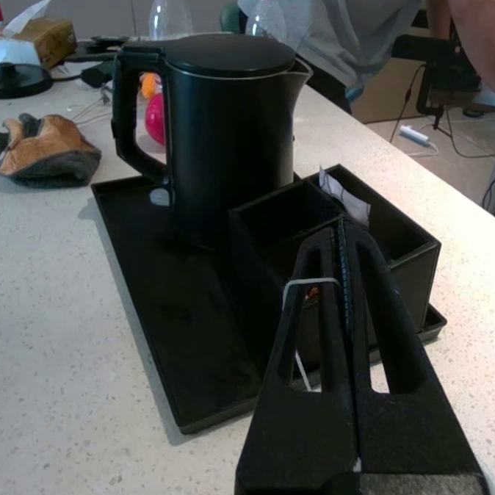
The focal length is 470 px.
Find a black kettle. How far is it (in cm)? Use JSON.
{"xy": [233, 76], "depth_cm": 39.7}
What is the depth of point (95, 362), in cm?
38.6
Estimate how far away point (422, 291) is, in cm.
37.2
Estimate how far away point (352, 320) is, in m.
0.093
